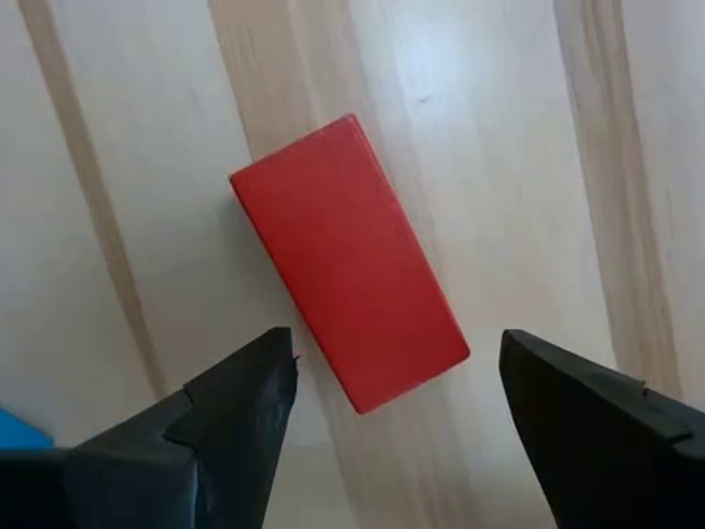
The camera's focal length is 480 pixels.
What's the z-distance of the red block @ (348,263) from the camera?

Approximately 4.0 inches.

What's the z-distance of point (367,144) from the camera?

Approximately 3.9 inches.

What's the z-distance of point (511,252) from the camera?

Approximately 5.3 inches.

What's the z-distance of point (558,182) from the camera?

Approximately 5.3 inches.

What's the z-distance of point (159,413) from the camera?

Approximately 2.7 inches.

